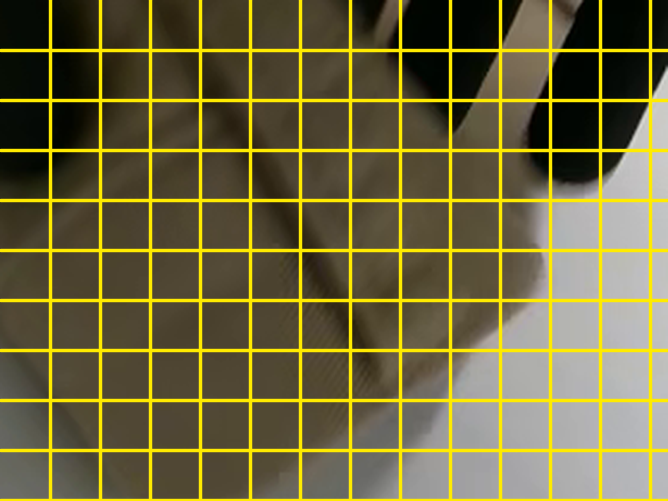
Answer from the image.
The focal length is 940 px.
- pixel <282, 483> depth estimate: 12.9 cm
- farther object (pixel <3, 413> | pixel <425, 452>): pixel <425, 452>
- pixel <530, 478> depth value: 15.1 cm
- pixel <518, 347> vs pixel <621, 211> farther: pixel <621, 211>
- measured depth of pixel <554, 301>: 18.5 cm
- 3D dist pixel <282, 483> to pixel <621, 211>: 12.5 cm
